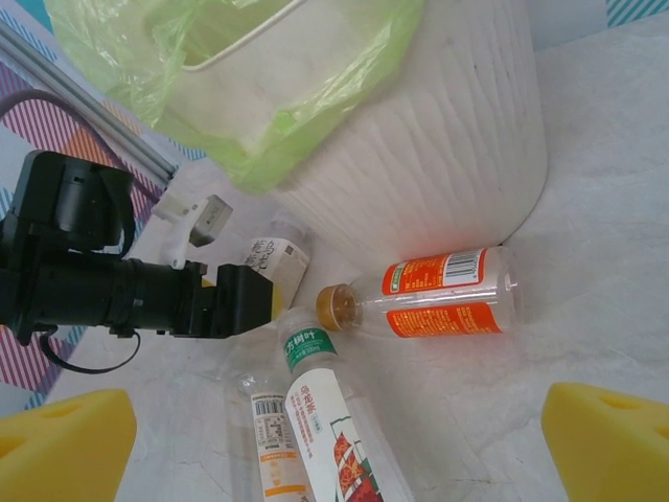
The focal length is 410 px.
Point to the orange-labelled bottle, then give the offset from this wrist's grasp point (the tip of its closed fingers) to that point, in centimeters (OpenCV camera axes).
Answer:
[450,294], offset (7.7, -0.8, 17.6)

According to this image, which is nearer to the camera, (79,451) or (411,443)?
(79,451)

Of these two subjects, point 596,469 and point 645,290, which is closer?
point 596,469

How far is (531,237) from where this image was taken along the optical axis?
0.32 metres

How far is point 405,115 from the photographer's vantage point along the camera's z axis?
0.22 metres

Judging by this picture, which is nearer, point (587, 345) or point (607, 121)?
point (587, 345)

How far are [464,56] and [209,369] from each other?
0.38m

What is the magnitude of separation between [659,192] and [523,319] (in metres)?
0.13

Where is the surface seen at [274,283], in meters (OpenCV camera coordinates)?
(-0.050, 0.029, 0.376)

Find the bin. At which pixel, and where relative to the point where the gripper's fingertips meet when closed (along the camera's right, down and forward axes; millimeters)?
(439, 157), offset (65, -93, 157)

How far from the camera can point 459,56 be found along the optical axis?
0.698ft

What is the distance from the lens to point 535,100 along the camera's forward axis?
0.29 meters

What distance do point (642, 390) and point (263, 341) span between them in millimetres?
312

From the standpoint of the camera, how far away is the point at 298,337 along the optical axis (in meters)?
0.34

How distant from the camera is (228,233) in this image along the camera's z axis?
57.4 cm

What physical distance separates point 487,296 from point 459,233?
2.62 inches

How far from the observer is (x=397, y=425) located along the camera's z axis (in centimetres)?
30.2

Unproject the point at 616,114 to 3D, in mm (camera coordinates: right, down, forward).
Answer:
(242, -117, 344)

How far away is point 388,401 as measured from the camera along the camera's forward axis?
316mm
